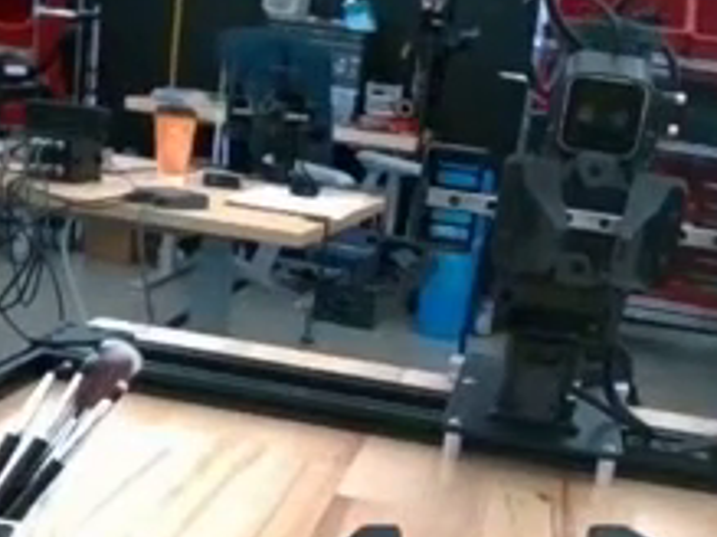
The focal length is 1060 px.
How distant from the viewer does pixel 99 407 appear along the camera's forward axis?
1.431 ft

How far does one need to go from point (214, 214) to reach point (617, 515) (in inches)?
58.29

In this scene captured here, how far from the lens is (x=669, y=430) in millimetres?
757

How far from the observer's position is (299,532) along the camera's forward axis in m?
0.578

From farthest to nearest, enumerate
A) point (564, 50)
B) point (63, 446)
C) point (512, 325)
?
point (512, 325) → point (564, 50) → point (63, 446)

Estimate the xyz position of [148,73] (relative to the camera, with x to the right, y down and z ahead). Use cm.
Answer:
(-84.0, -77.2, 444.1)

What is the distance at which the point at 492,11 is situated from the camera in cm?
415.6

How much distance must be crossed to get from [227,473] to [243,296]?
2.151 metres

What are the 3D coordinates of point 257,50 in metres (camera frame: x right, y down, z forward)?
(-0.270, -0.579, 2.968)

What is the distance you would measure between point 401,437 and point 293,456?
0.092 meters

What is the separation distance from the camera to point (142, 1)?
14.550 feet

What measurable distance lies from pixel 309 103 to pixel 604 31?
2.242m

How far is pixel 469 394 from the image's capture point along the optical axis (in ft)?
2.500

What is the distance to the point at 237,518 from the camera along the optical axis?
588 millimetres

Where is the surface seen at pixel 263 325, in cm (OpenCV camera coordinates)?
(-23.1, 14.5, 262.0)

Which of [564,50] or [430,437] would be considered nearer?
[564,50]

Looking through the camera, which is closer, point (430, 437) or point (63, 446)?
point (63, 446)

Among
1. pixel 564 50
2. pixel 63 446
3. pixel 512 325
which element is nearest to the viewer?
pixel 63 446

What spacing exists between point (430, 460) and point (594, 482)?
4.40 inches

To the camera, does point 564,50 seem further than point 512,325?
No

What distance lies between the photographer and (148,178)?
2.282 metres

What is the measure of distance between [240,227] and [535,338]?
1.320 metres

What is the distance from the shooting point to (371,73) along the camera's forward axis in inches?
166.71
